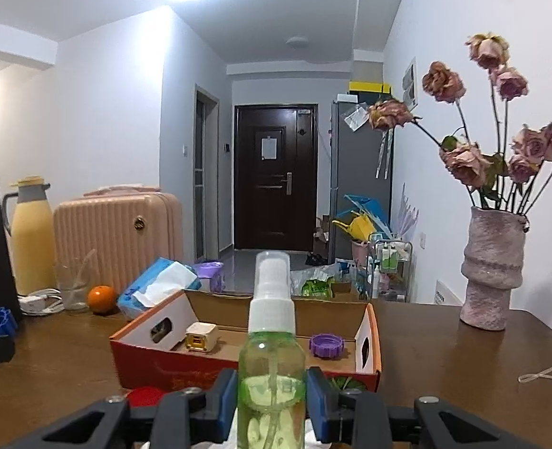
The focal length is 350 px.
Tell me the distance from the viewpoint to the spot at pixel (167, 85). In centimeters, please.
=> Maybe 295.8 centimeters.
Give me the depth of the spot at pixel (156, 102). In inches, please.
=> 112.3 inches, roughly.
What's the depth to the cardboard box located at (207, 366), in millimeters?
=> That's 364 millimeters.
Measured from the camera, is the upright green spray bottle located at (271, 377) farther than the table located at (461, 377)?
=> no
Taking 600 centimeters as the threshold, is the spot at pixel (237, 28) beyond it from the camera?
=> no
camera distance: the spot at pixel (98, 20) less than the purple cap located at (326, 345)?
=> no
